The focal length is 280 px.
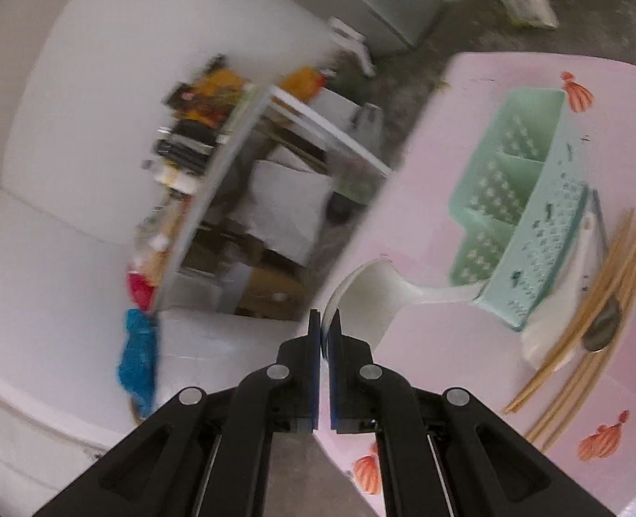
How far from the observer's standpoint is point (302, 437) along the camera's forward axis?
42.09 inches

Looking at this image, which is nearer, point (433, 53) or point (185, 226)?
point (185, 226)

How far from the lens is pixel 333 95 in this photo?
5.216 feet

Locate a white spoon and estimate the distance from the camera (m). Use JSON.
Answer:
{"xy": [369, 288], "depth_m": 0.138}

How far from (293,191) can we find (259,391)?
1.505 meters

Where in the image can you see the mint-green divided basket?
[524, 197]

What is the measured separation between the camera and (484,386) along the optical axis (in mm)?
237

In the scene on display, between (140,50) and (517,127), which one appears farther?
(140,50)

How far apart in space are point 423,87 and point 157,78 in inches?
72.78

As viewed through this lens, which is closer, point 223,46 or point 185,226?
point 185,226

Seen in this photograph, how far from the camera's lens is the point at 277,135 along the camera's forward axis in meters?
1.541

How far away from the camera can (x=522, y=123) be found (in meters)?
0.175

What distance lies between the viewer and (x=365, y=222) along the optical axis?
50.2cm

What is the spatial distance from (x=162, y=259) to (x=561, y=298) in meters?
1.155

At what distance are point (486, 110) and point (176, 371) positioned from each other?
112.0 cm

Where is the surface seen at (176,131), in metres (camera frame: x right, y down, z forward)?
(-0.550, -0.483, 0.902)

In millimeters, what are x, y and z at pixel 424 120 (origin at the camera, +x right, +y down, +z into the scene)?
(204, -264, 465)

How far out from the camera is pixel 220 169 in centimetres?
88.1

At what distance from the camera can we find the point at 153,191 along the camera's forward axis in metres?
1.941
